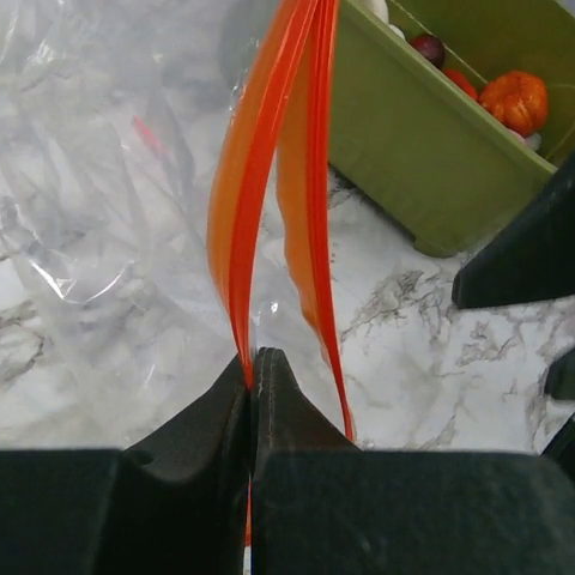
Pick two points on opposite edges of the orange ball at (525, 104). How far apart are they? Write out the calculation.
Real span ≈ 7.3 cm
Endpoints: (496, 79), (546, 122)
Span in pixels = sqrt((546 - 496)^2 + (122 - 79)^2) = 66 px
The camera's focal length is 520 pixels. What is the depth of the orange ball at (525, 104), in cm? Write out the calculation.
Depth = focal length * real span / span in pixels = 520 * 7.3 / 66 = 57.5 cm
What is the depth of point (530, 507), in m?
0.031
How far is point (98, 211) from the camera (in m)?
0.410
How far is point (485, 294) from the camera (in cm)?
19.1
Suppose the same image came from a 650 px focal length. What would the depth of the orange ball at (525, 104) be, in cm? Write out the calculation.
Depth = focal length * real span / span in pixels = 650 * 7.3 / 66 = 71.9 cm
